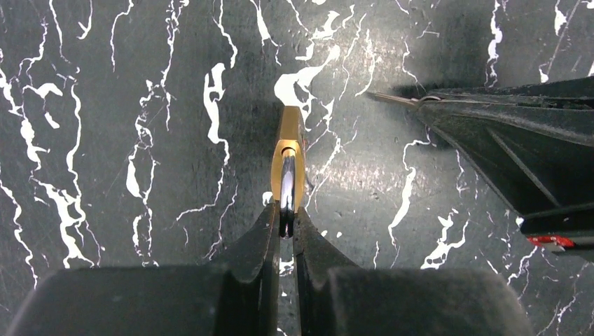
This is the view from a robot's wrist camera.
Question: How far back from the lens is the point at (436,261)?
Answer: 242 mm

Question: Depth estimate for the point at (284,75), please.
Answer: 194 mm

Question: Which lies at the greater depth: the point at (88,211) or the point at (503,155)?
Answer: the point at (88,211)

Question: How far is the point at (43,213) from where the picture was taken?
Answer: 225 mm

